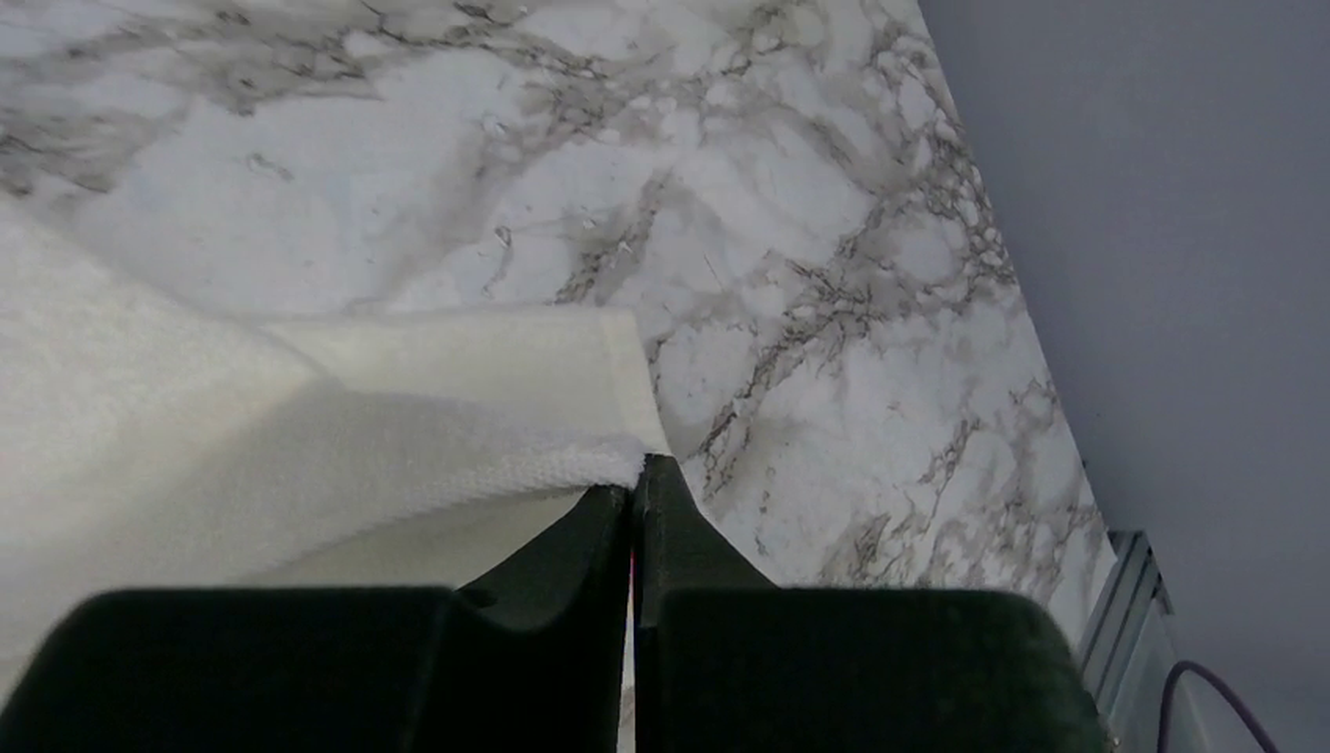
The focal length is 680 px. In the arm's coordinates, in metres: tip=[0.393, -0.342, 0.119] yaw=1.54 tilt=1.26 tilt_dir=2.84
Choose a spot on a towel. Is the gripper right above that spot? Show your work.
Towel: at (330, 451)
Going straight down, the gripper lands at: (448, 507)
Error right in the image ≈ -0.040 m
Error up in the image ≈ 0.013 m
Image right, in the arm's axes = (cos(yaw), sin(yaw)) = (cos(1.54), sin(1.54)) = (0.031, 1.000)
Image up, in the arm's axes = (-sin(yaw), cos(yaw)) = (-1.000, 0.031)
Move = error right × image right + error up × image up = -0.040 × (0.031, 1.000) + 0.013 × (-1.000, 0.031) = (-0.014, -0.040) m
Goal = tip + move = (0.393, -0.342) + (-0.014, -0.040) = (0.379, -0.382) m
Length of the move = √((-0.014)² + (-0.040)²) = 0.042 m
Lined up (within 0.02 m)? 0.042 ≥ 0.02, so no
